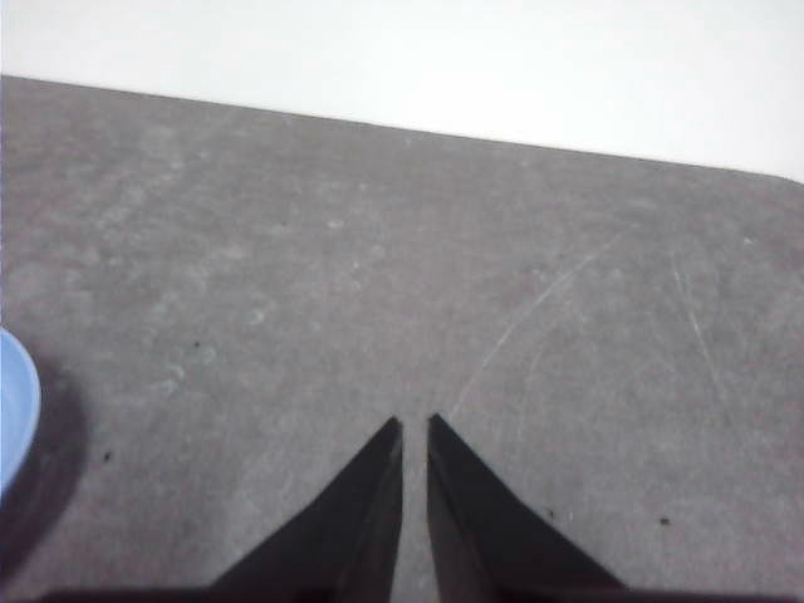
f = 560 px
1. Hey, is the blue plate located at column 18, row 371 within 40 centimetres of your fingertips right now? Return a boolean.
True
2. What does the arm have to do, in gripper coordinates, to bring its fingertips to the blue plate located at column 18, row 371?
Left: 17.3 centimetres, then down: 4.7 centimetres, then forward: 11.7 centimetres
